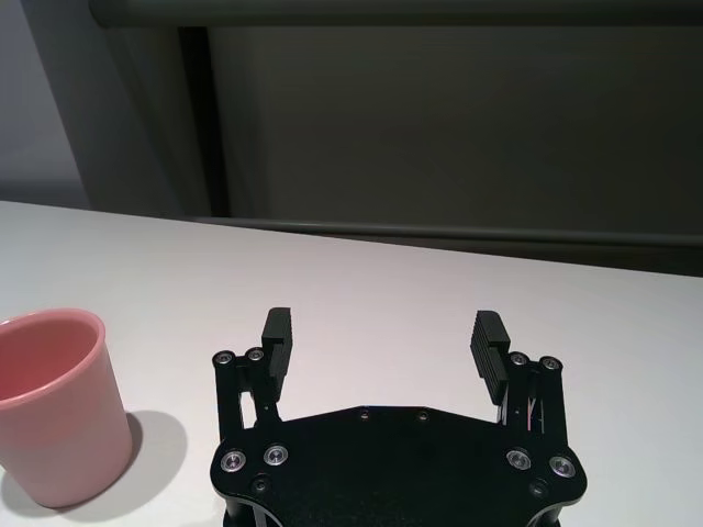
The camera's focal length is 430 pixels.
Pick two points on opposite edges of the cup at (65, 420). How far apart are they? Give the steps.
Real span: about 10.1 cm
Edges: (65, 309), (65, 505)
Span in pixels = 505 - 309 = 196 px
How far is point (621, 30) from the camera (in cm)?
75.3
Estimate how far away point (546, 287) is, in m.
0.399
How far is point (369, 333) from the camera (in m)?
0.344
